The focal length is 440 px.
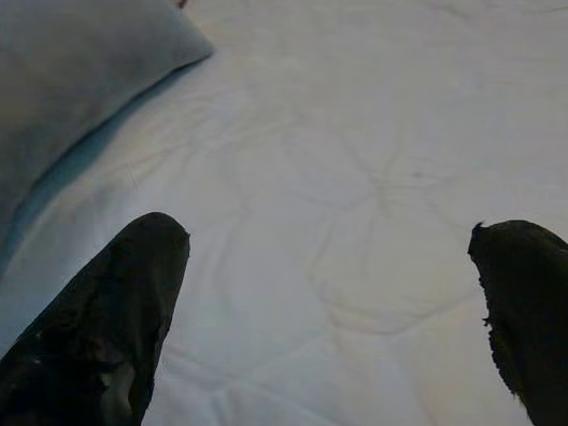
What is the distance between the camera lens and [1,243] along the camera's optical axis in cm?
33.7

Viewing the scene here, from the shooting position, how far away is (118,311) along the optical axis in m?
0.07

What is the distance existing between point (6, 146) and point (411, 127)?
33.3cm

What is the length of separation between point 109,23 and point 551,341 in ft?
1.51

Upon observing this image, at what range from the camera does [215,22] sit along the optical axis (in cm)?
63.8

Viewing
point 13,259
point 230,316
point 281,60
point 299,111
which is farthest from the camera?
point 281,60

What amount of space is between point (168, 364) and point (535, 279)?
249mm

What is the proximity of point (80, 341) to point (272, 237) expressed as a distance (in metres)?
0.26

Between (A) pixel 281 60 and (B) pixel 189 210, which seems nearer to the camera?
(B) pixel 189 210

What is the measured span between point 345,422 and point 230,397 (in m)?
0.07

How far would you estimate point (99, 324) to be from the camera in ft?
0.21

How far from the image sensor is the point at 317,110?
0.43 meters

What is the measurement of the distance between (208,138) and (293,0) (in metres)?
0.38

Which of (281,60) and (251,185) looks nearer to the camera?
(251,185)

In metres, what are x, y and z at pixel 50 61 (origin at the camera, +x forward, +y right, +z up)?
(0.373, -0.198, 0.128)

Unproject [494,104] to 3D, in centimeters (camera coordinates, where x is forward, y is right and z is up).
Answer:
(40.8, 20.2, 10.4)

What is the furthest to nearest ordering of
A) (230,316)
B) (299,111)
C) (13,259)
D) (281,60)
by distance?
(281,60) → (299,111) → (13,259) → (230,316)

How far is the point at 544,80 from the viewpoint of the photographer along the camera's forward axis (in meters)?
0.43

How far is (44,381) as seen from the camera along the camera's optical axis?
0.187 ft

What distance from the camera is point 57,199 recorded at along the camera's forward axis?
379 mm

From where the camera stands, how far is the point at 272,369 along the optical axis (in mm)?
260

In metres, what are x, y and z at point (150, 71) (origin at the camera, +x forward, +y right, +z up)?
(0.467, -0.143, 0.151)
